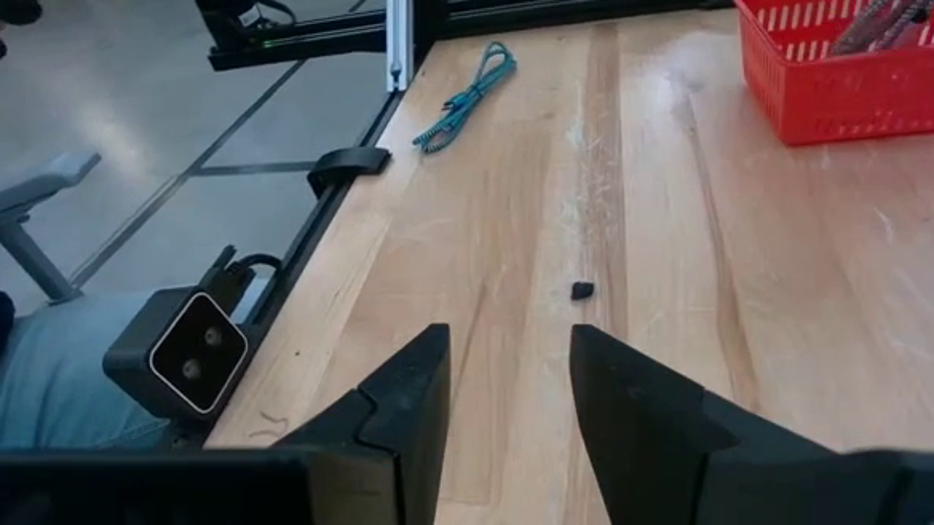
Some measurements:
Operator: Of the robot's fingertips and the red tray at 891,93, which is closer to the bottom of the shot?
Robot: The robot's fingertips
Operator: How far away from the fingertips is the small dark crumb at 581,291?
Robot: Approximately 6.0in
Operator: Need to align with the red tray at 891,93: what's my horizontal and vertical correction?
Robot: Right by 8.4in, up by 1.6in
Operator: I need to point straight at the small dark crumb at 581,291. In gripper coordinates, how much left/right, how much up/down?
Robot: Right by 1.9in, down by 2.0in
